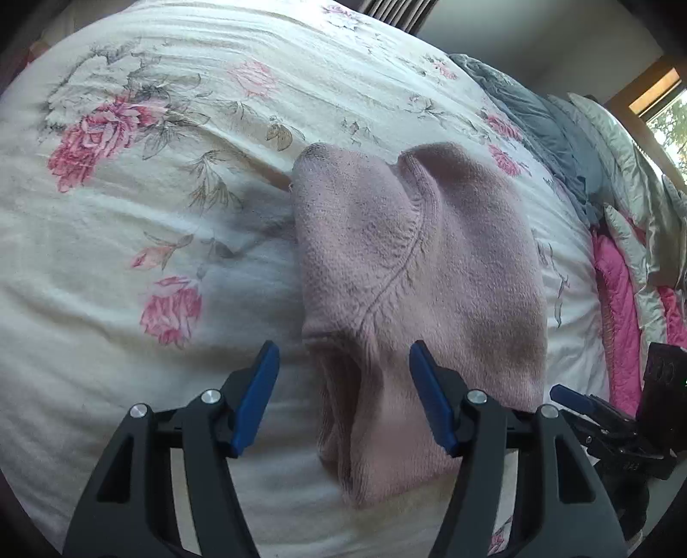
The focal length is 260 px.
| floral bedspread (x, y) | (150, 241) |
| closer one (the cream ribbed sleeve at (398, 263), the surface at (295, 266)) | cream ribbed sleeve not visible |
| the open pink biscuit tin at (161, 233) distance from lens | not in view |
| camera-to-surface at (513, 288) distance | 18 cm |
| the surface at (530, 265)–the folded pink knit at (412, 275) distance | 12 cm |
